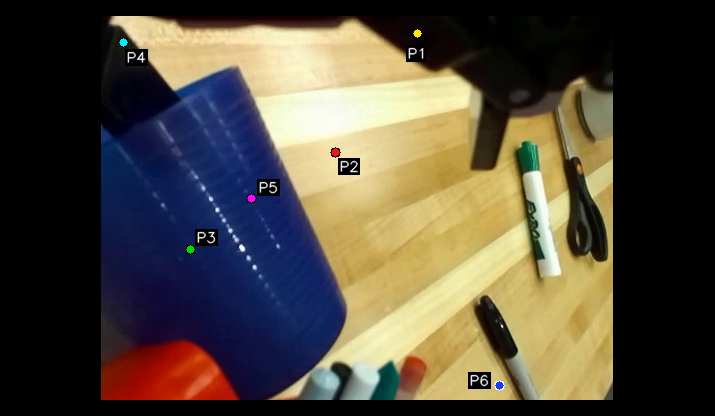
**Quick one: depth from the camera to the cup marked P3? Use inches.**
6.0 inches

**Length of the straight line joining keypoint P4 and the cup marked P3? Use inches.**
2.2 inches

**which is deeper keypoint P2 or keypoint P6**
keypoint P6

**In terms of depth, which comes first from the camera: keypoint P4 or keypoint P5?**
keypoint P4

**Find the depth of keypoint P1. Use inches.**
3.4 inches

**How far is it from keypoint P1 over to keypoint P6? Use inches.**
13.2 inches

